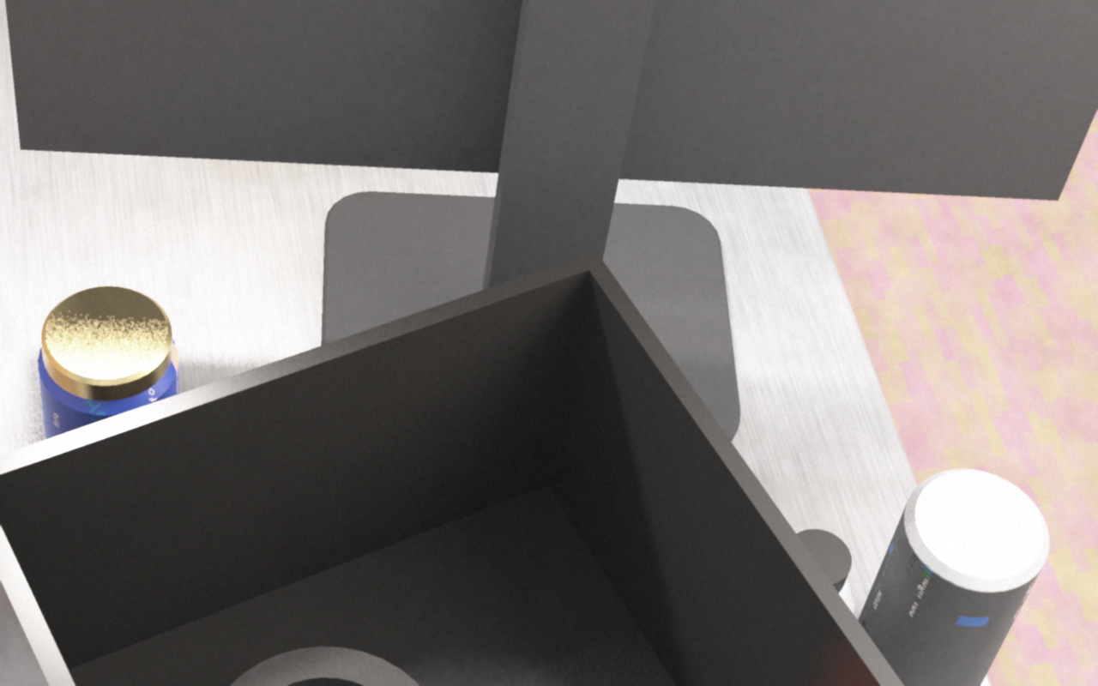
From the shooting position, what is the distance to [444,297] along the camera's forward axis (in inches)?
46.64

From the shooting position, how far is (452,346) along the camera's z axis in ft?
3.231

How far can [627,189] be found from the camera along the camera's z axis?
4.146 feet

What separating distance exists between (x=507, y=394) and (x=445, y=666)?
5.23 inches

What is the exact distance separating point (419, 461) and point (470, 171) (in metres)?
0.150

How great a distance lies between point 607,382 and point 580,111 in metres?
0.126

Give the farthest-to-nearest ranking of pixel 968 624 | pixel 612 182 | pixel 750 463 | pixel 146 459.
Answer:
1. pixel 750 463
2. pixel 612 182
3. pixel 968 624
4. pixel 146 459

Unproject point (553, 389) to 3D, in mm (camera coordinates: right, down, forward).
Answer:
(2, 22, 1057)

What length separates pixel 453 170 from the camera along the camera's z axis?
3.577ft

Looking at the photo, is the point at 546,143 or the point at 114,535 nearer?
the point at 114,535

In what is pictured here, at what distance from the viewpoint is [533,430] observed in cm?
107.5

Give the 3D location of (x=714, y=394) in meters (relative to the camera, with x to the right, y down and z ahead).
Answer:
(0.087, 0.027, 1.164)

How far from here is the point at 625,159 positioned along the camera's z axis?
3.574 ft

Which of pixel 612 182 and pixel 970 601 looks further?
pixel 612 182

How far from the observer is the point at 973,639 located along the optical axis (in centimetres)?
100.4

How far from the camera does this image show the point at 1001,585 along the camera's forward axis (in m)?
0.973

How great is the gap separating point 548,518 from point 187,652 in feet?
0.632
